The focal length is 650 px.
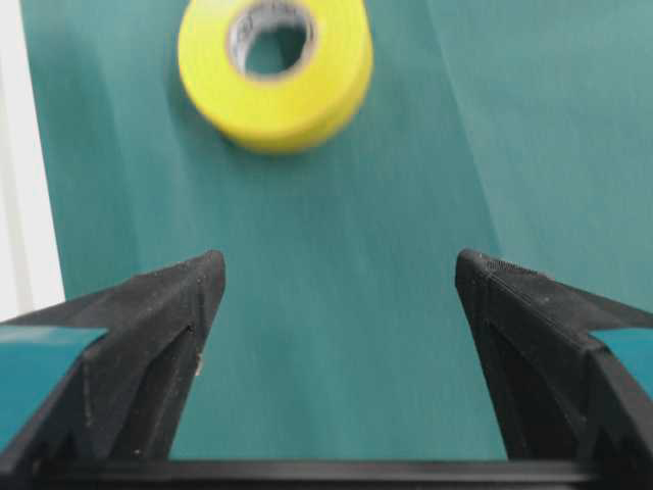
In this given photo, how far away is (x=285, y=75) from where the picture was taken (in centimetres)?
26.4

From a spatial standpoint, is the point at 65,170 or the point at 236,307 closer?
the point at 236,307

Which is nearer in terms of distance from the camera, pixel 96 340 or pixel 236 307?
pixel 96 340

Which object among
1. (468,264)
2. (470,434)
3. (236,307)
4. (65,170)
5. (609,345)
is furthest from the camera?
(65,170)

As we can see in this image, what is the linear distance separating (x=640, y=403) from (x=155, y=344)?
0.273 feet

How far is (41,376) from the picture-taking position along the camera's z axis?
9.2cm

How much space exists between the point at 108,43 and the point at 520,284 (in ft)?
0.733

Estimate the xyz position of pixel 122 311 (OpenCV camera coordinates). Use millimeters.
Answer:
(-34, 13, 115)

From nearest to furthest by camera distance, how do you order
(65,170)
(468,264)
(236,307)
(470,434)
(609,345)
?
(609,345)
(468,264)
(470,434)
(236,307)
(65,170)

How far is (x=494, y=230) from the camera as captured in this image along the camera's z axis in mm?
240

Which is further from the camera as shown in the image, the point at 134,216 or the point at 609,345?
the point at 134,216

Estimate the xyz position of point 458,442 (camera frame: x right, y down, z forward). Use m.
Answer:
(0.050, 0.070, 0.227)

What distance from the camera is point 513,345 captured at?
0.439ft

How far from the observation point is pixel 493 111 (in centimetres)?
24.9

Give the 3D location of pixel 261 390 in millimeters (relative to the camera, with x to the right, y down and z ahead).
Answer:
(-20, 55, 241)

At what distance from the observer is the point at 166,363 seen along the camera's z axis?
0.139 m

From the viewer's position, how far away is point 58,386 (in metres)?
0.091

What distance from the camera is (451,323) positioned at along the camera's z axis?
23.6 cm

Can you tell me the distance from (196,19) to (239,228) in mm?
83

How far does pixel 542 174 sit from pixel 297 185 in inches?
3.65

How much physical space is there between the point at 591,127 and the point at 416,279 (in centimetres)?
8.7

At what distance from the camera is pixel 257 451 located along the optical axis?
0.236 meters

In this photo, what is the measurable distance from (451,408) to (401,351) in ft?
0.086
